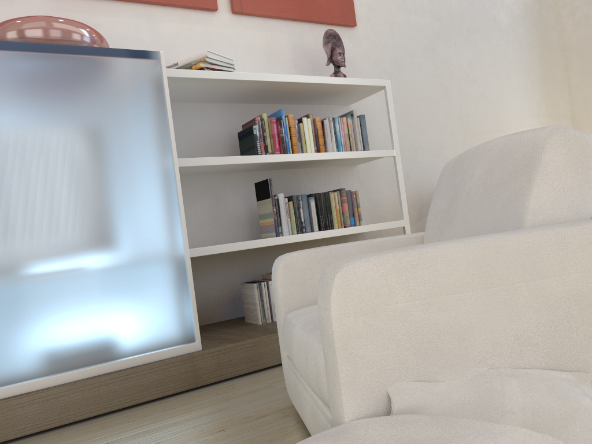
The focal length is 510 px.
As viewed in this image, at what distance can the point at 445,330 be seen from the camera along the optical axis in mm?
1121

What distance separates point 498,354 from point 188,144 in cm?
239

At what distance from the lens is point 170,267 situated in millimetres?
2315

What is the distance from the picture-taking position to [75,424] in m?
2.04

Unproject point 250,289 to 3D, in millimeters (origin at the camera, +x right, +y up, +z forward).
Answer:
(-255, -379, 2882)

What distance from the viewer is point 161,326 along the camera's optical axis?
89.5 inches

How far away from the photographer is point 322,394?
125cm

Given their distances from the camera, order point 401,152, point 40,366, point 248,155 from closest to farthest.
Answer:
point 40,366, point 248,155, point 401,152

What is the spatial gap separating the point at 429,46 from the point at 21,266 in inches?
139

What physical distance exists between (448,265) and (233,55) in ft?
8.53

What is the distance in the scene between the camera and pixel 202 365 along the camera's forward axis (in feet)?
7.62

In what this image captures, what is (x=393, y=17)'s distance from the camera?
407 centimetres

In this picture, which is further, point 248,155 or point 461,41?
point 461,41

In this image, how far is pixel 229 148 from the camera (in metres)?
3.25

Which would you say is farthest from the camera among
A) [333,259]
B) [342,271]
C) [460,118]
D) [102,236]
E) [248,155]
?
[460,118]

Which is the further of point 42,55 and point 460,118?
point 460,118

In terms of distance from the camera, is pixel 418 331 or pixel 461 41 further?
pixel 461 41

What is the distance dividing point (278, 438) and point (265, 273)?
58.9 inches

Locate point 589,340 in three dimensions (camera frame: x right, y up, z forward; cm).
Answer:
(68, -28, 119)

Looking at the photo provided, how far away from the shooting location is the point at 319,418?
4.39ft

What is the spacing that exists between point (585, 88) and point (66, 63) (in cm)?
485

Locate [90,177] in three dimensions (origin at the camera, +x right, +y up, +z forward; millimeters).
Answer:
(-872, 190, 2174)

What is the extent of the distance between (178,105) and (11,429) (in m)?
1.93
